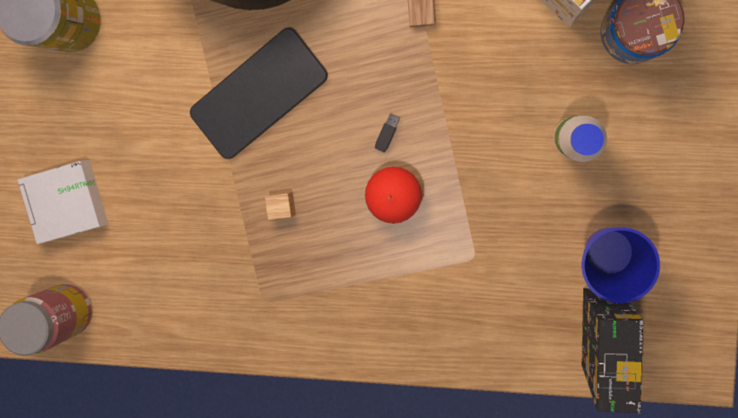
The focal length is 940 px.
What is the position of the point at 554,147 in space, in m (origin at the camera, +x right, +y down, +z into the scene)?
(0.204, -0.067, 1.032)

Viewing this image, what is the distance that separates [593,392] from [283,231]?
0.388 metres

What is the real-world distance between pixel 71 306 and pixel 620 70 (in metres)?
0.665

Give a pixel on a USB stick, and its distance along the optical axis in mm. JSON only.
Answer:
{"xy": [386, 133], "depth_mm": 1045}

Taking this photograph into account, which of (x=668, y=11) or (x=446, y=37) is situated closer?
(x=668, y=11)

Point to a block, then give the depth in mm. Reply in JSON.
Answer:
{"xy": [280, 205], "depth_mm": 1051}

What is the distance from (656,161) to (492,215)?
7.32 inches

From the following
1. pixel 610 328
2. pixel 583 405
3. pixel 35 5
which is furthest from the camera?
pixel 583 405

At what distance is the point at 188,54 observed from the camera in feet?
3.536

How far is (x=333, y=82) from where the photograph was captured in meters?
1.058

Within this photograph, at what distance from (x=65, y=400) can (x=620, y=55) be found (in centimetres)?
134.3

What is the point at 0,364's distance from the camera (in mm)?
1861

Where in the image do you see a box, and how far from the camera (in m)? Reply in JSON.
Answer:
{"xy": [612, 353], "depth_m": 0.874}

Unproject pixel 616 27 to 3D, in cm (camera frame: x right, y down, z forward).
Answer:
(23.8, -17.4, 90.3)

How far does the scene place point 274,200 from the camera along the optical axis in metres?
1.052

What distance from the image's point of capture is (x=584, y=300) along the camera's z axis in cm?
102.4

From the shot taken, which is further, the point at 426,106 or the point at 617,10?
the point at 426,106

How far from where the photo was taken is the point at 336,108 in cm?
106.0

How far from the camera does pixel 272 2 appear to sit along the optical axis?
3.357ft

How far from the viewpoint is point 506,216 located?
1.046 metres

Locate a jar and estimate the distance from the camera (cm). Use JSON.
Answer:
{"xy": [641, 29], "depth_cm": 89.9}
